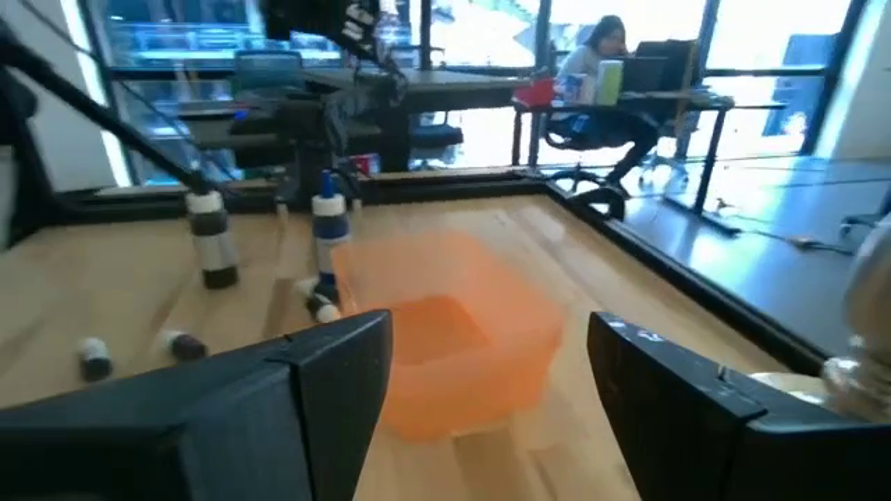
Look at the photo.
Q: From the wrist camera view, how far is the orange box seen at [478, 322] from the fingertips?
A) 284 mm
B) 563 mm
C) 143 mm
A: A
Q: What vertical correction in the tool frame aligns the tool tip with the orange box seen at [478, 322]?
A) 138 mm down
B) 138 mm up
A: A
